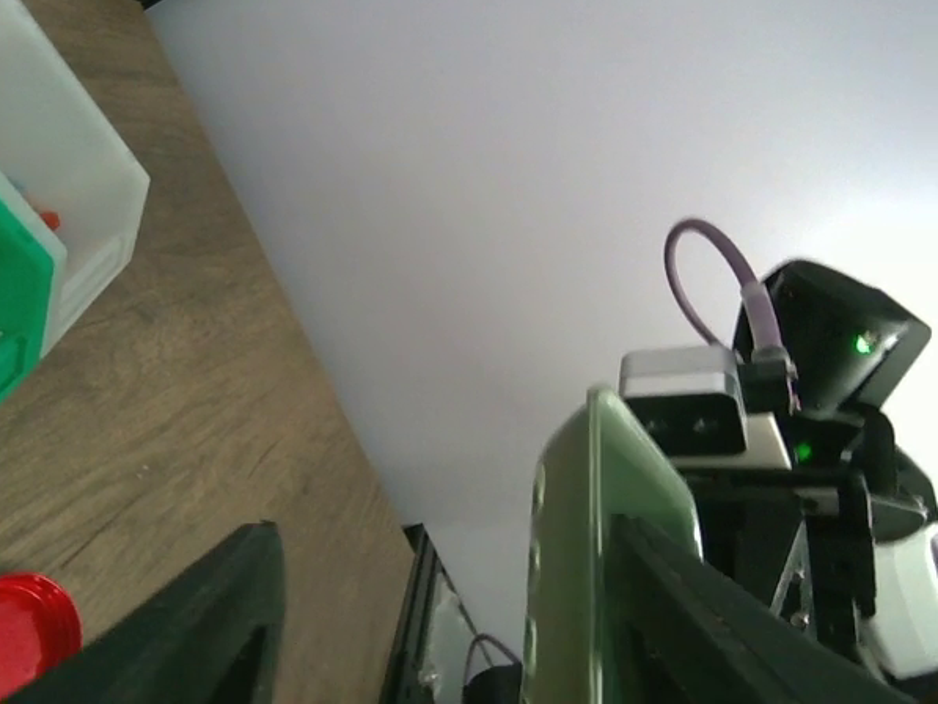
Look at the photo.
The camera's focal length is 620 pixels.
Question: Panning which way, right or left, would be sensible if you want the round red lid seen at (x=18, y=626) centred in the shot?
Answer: left

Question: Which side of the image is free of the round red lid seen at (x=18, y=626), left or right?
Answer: right

